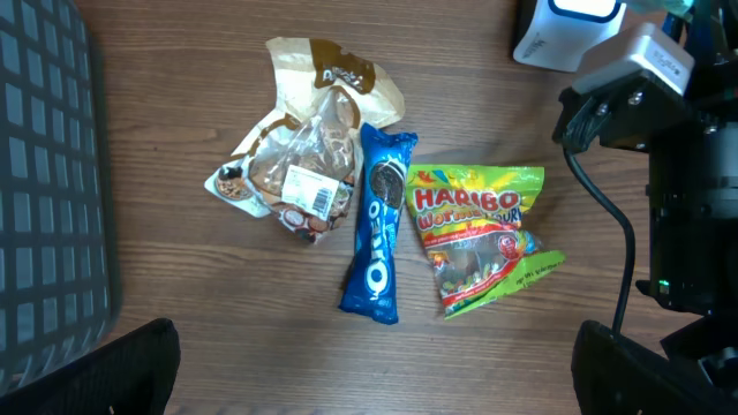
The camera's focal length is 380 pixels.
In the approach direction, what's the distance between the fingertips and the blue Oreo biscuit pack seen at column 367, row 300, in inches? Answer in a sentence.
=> The approach depth from the fingertips to the blue Oreo biscuit pack is about 8.3 inches.
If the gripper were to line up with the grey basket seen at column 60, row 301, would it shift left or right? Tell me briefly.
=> The grey basket is positioned to the gripper's left.
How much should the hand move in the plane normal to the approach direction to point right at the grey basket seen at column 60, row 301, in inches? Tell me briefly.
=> Move the gripper 9.0 inches left and 4.3 inches down.
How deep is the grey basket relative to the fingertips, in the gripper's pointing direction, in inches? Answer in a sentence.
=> To be level with the grey basket, the gripper must still advance 5.6 inches.
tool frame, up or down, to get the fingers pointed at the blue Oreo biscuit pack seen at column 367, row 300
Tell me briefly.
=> You'd move down.
